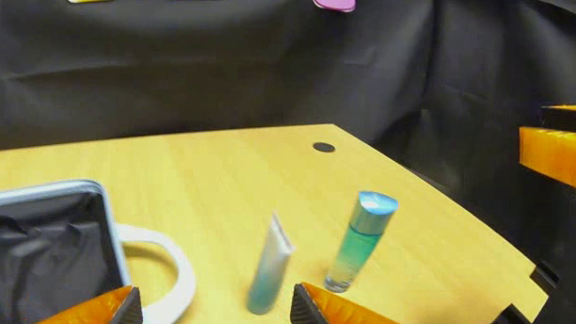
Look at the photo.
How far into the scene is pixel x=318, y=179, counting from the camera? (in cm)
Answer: 54.0 cm.
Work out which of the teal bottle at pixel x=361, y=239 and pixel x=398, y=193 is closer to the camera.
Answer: The teal bottle at pixel x=361, y=239.
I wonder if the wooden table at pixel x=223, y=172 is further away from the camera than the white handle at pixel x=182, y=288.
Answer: Yes.
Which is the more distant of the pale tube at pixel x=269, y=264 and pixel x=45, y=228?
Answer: Pixel x=45, y=228.
